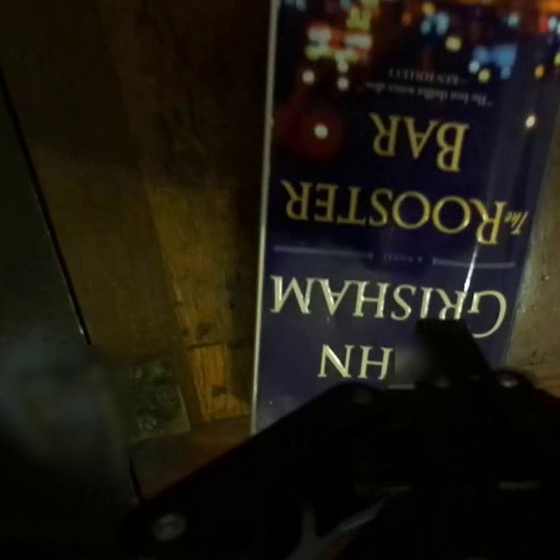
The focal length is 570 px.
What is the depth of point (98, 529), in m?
0.272
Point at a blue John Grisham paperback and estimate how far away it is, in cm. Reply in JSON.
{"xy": [418, 84], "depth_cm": 18.8}
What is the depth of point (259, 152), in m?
0.220
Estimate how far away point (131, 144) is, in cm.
21.3
